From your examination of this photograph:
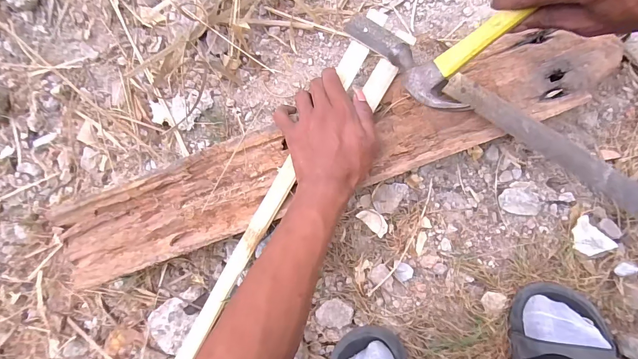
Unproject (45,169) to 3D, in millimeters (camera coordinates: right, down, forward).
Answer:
(-425, -16, 558)

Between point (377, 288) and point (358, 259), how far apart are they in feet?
0.143

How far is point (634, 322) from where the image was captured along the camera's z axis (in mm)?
385

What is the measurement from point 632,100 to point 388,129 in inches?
11.38

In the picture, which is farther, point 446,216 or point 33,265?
point 33,265

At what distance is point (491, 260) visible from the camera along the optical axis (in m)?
0.413

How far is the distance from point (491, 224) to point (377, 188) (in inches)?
5.90

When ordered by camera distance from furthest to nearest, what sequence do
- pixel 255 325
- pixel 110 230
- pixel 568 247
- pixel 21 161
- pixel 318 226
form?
1. pixel 21 161
2. pixel 110 230
3. pixel 568 247
4. pixel 318 226
5. pixel 255 325

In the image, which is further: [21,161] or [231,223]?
[21,161]

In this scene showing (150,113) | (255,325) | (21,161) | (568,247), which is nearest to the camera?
(255,325)

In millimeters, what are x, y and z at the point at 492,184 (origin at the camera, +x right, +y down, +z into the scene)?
(224, 6, 426)

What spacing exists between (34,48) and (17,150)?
0.163 meters

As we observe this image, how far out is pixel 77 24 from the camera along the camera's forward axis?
1.762 ft

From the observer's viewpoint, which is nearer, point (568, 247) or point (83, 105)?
point (568, 247)

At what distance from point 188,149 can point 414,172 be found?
0.315 metres

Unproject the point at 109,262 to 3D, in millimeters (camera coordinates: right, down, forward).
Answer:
(-257, 102, 441)

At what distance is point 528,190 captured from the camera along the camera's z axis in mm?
403

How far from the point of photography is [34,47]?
55.9 centimetres

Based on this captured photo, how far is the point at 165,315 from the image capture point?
1.541 ft

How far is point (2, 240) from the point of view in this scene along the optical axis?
1.942 ft

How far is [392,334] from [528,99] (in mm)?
326

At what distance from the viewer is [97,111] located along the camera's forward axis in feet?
1.721

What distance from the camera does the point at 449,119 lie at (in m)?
0.380
